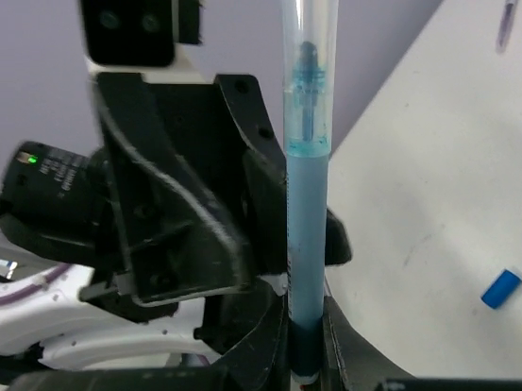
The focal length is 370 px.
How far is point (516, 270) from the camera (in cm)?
29.3
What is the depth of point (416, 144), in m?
0.440
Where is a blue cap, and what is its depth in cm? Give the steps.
Pixel: (502, 288)
Edges: (488, 304), (514, 274)
Apparent size = √((514 − 488)² + (304 − 274)²) = 40 px
Physical size ≈ 3.1 cm
Distance = focal length × physical size ÷ apparent size = 370 × 3.1 ÷ 40 = 28.7 cm
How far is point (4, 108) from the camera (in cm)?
48.8
